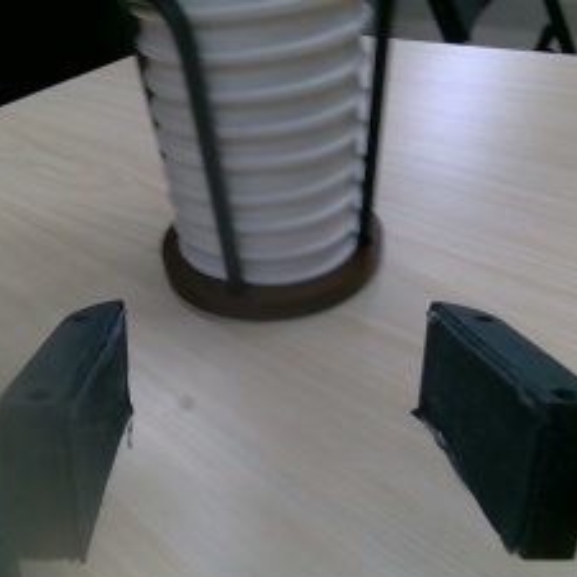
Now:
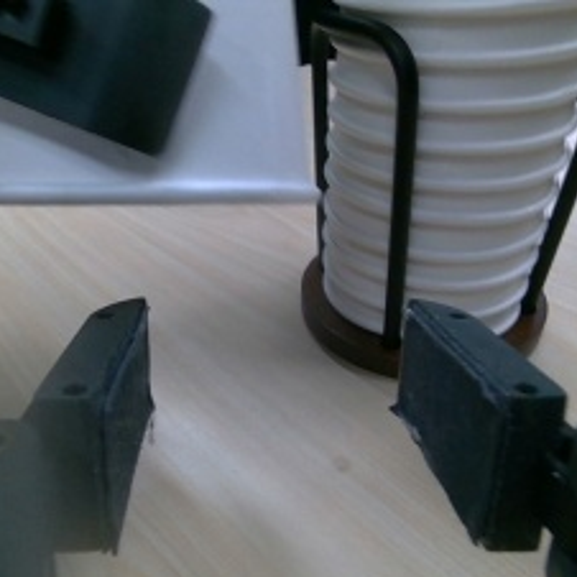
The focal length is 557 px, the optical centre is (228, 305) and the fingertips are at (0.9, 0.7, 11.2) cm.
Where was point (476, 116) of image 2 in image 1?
[258, 63]
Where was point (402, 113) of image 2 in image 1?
[188, 69]
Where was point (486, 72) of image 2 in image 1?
[257, 21]
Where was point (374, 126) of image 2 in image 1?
[173, 84]
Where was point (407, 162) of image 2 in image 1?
[204, 114]
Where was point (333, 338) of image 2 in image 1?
[191, 291]
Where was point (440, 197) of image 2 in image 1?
[247, 144]
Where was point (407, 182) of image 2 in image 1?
[210, 134]
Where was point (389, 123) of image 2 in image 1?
[181, 80]
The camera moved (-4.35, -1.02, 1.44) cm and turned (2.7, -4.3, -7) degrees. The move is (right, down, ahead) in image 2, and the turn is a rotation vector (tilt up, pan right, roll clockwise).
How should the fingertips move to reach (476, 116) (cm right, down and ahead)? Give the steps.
Same point in image 1: (258, 63)
Lens distortion: small
Corrected for the turn = (258, 63) rotated by (-2.7, 4.3, 7) degrees = (327, 99)
Shift in x = 327 - 476 = -149 px
Pixels from centre = 327 - 228 = 99 px
Depth = (focal length * move right - pixels from centre * move ahead) / shift = (557 * (-4.35) - 99 * 1.44) / (-149) = (-2422.95 - 142.56) / (-149) = -2565.51 / (-149) = 17.2 cm
Right of the camera = (x - centre x) * depth / focal length = (476 - 228) * 17.2 / 557 = 7.7 cm
Down from the camera = (y - centre y) * depth / focal length = (116 - 305) * 17.2 / 557 = -5.8 cm
From the fingertips = (right, down, depth) - fingertips = (7.7, -5.8, 17.2) - (0.9, 0.7, 11.2) = (6.8, -6.5, 6.0) cm
Would closing now pinch that exact spot? no
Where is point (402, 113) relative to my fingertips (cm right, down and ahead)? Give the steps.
Same point in image 1: (188, 69)
Lens distortion: small
Corrected for the turn = (188, 69) rotated by (-2.7, 4.3, 7) degrees = (257, 99)
Shift in x = 257 - 402 = -145 px
Pixels from centre = 257 - 228 = 29 px
Depth = (focal length * move right - pixels from centre * move ahead) / shift = (557 * (-4.35) - 29 * 1.44) / (-145) = (-2422.95 - 41.76) / (-145) = -2464.71 / (-145) = 17.0 cm
Right of the camera = (x - centre x) * depth / focal length = (402 - 228) * 17.0 / 557 = 5.3 cm
Down from the camera = (y - centre y) * depth / focal length = (113 - 305) * 17.0 / 557 = -5.9 cm
From the fingertips = (right, down, depth) - fingertips = (5.3, -5.9, 17.0) - (0.9, 0.7, 11.2) = (4.4, -6.6, 5.8) cm
Would closing now pinch that exact spot? no
